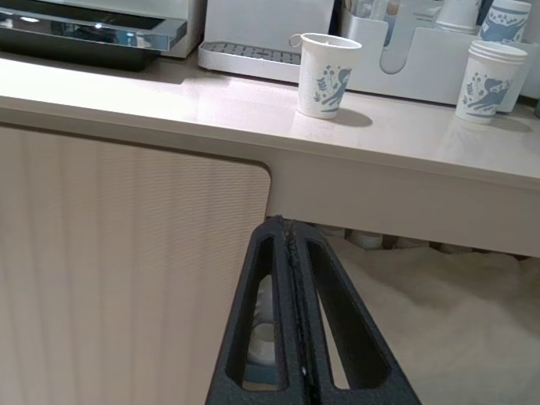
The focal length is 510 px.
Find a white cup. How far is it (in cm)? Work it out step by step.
Pixel: (509, 13)
Edges: (486, 15), (524, 27)
Size in the image = sqrt((524 - 486)^2 + (27 - 15)^2) = 40 px
Real size ≈ 5.5 cm
Depth = focal length * real size / size in the image = 510 * 5.5 / 40 = 70.1 cm
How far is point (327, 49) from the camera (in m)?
0.592
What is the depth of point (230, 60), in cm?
74.8
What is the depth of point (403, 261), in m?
0.928
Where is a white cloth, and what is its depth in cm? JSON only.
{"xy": [533, 340], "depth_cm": 84.0}
